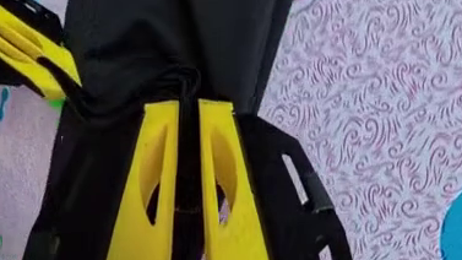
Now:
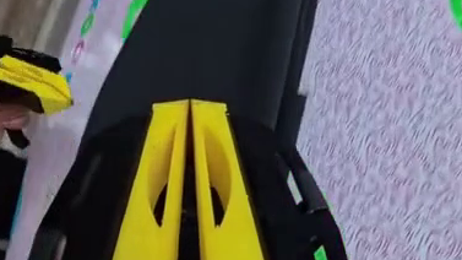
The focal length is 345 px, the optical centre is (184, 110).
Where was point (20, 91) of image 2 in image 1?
moved
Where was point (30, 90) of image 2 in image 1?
moved
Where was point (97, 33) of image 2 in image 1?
hidden
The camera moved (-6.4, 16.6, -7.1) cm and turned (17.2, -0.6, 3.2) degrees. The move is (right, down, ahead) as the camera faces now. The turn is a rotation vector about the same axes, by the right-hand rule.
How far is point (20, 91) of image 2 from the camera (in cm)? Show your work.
In image 1: it moved, so can't triangulate
Depth ~ 31.4 cm
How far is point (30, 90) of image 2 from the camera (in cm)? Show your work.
In image 1: it moved, so can't triangulate
Depth ~ 30.8 cm
